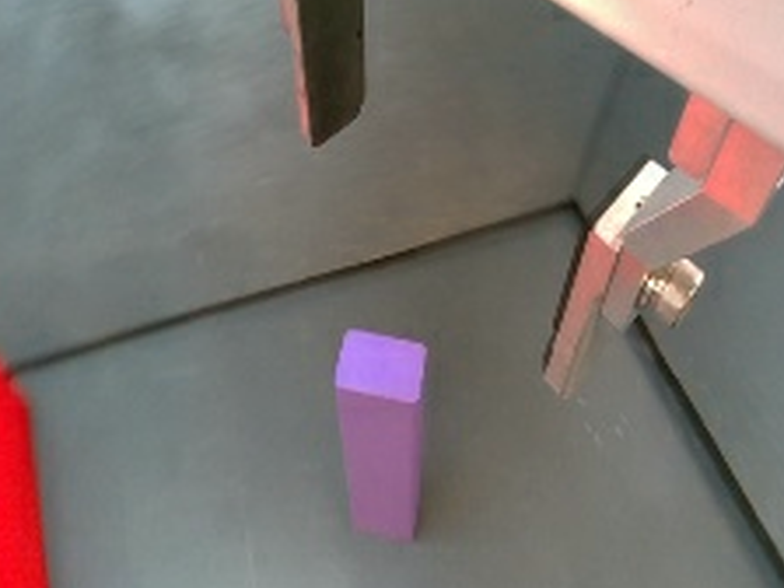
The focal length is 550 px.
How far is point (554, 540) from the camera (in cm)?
28.2
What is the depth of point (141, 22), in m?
0.313
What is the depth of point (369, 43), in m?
0.340
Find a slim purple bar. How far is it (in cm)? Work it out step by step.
Location: (383, 435)
Endpoints: (341, 433), (421, 437)
Span in pixels = sqrt((421 - 341)^2 + (437 - 433)^2) = 80 px
Physical span ≈ 3.3 cm
Distance from the camera = focal length * physical span / span in pixels = 550 * 3.3 / 80 = 22.7 cm
